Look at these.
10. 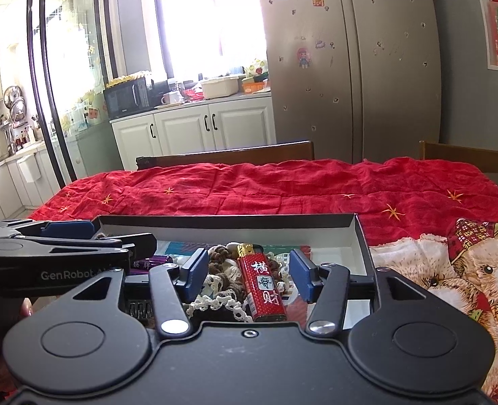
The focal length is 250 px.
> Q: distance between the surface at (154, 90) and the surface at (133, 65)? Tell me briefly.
roughly 0.53 m
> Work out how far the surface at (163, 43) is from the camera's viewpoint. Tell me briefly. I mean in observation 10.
Estimated at 1.82 m.
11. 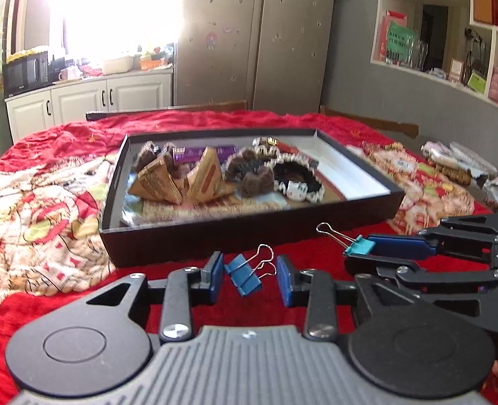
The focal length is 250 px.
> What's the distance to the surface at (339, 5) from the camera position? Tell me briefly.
Close to 1.18 m.
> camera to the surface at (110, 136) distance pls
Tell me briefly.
The camera is 0.41 m from the surface at (110, 136).
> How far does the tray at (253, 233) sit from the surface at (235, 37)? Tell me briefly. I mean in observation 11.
~1.31 m
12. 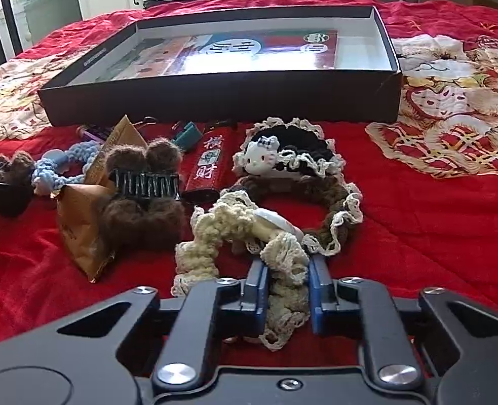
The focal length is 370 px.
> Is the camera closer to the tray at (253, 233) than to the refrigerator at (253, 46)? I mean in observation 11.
yes
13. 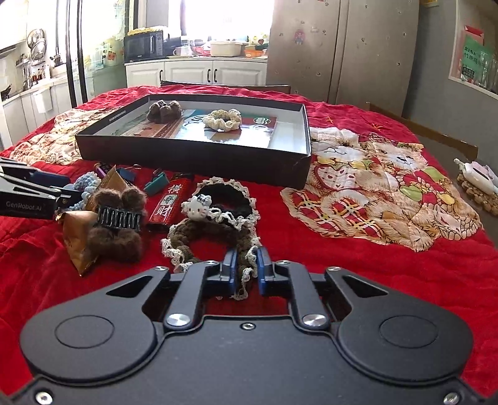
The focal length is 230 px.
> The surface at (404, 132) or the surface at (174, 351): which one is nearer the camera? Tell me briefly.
The surface at (174, 351) is closer.
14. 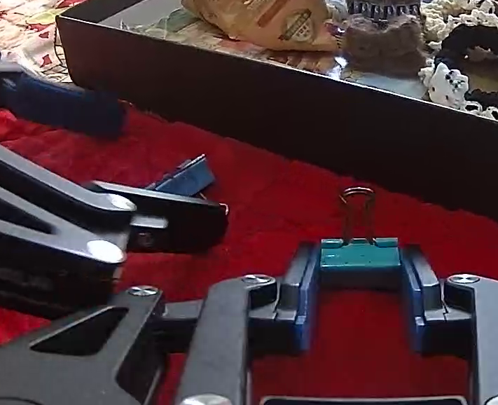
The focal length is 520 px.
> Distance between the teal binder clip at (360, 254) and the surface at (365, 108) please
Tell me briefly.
My estimate is 0.06 m.
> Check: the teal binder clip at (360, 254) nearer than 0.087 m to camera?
no
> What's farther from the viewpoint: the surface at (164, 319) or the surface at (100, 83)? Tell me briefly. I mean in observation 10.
The surface at (100, 83) lies farther out.
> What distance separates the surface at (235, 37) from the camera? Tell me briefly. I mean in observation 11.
Looks like 1.14 m.
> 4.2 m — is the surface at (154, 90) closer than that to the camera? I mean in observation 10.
yes
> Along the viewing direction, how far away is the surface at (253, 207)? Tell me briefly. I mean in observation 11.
It's 0.27 m away.
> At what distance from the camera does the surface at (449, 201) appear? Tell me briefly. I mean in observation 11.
It's roughly 0.33 m from the lens.
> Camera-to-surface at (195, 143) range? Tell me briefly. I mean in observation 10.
I'd say 1.74 m.
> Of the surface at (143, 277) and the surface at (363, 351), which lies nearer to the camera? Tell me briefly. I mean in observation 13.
It's the surface at (363, 351).
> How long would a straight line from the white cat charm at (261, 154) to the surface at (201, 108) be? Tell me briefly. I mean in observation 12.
Close to 0.11 m.
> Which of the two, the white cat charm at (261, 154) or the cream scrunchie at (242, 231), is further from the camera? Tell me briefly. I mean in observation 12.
The white cat charm is the more distant one.
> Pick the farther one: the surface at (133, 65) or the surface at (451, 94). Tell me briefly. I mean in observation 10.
My answer is the surface at (133, 65).
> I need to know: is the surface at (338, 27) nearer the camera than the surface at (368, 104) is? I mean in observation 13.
no
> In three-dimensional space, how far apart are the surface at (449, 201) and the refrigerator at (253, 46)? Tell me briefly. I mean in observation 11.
About 1.27 m apart.
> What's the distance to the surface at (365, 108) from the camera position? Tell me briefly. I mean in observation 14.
Approximately 0.18 m.
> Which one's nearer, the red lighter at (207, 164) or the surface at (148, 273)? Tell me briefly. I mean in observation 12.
That would be the surface at (148, 273).
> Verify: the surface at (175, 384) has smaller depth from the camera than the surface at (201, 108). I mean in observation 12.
yes
